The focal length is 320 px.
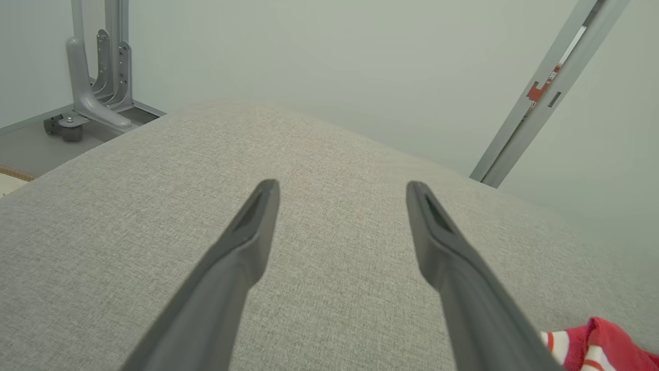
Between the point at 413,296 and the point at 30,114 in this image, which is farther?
the point at 30,114

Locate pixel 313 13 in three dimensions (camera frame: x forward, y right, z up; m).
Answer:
(0.690, -0.036, 0.386)

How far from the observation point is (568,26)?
58.5cm

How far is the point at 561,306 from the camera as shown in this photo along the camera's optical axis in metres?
0.286

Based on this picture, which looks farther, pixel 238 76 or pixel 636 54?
pixel 238 76

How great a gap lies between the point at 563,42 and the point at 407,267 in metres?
0.629

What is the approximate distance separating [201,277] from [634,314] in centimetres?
42.7

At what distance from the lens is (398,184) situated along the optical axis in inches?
14.92

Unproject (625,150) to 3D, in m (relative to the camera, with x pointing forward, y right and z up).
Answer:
(0.666, 0.653, 0.077)

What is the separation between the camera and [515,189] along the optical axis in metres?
0.771

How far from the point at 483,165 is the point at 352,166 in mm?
519

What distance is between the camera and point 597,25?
0.572 m

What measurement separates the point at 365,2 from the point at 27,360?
72.9 centimetres

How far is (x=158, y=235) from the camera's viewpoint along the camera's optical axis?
0.235m

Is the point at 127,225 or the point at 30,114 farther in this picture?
the point at 30,114

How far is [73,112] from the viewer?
0.809m

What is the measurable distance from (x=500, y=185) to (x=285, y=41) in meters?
0.632

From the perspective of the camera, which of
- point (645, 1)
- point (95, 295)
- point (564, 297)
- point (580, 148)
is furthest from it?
point (580, 148)

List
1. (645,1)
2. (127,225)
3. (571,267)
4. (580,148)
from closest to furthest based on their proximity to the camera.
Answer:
(127,225), (571,267), (645,1), (580,148)

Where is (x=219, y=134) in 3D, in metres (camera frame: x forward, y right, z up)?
(0.372, -0.130, 0.061)

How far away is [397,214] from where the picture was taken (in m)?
0.328

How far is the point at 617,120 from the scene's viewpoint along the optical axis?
25.26 inches

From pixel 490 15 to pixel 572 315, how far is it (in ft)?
1.889
